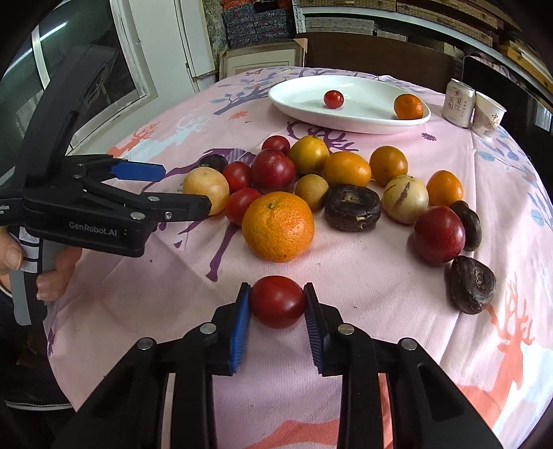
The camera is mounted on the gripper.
**Question:** does the small red tomato @ 277,302 exceed 16 centimetres in distance from the camera
Reply YES or NO.
**Answer:** NO.

**Question:** For this image, determine the depth of pixel 220,102. Report lengths in cm.
**Answer:** About 37.9 centimetres from the camera.

**Question:** What is the depth value of the large orange @ 278,226? Report lengths in cm.
**Answer:** Its depth is about 12.1 centimetres.

**Question:** How far away from the viewer does pixel 284,362 sit? Report lengths in cm.
**Answer:** Depth: 10.4 centimetres.

**Question:** Tell me if pixel 211,93 is nearer to the camera than 25 centimetres. Reply YES or NO.
**Answer:** NO.

**Question:** How much distance separates the camera from pixel 357,102? Report lengths in cm.
**Answer:** 29.6 centimetres or so.

**Question:** Now determine: pixel 279,288 or pixel 341,266, which is farther from the camera?
**Answer:** The farther one is pixel 341,266.

